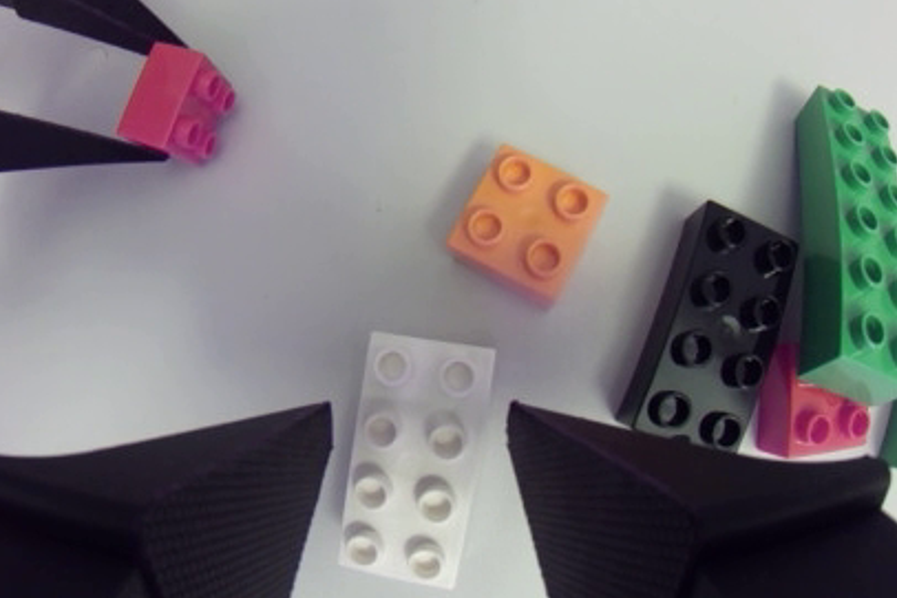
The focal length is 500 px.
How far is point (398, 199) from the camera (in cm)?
14.9
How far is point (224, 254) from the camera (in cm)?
15.6
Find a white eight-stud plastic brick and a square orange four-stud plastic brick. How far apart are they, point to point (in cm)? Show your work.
White eight-stud plastic brick: pixel (412, 460), depth ~ 13.8 cm
Square orange four-stud plastic brick: pixel (529, 221), depth ~ 12.2 cm
Gap in the image plane ~ 7.2 cm
Depth gap = 13.8 - 12.2 = 1.6 cm
Straight-line distance = sqrt(gap in the image plane**2 + depth gap**2) = sqrt(7.2**2 + 1.6**2) = 7.4 cm
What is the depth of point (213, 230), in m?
0.16
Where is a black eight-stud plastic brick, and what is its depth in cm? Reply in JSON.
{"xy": [710, 321], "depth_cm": 11.2}
